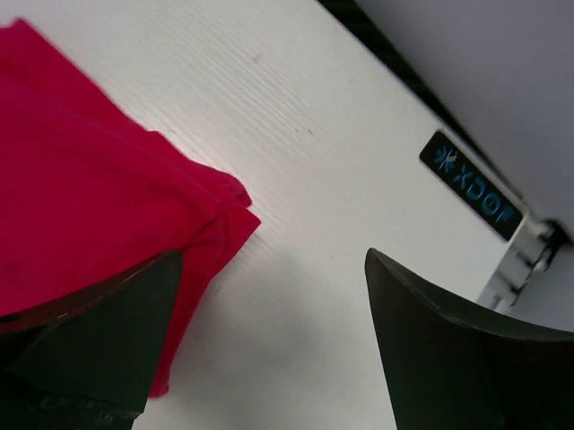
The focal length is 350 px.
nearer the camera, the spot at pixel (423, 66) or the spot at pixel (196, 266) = spot at pixel (196, 266)
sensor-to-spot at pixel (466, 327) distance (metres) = 0.071
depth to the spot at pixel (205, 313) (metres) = 0.233
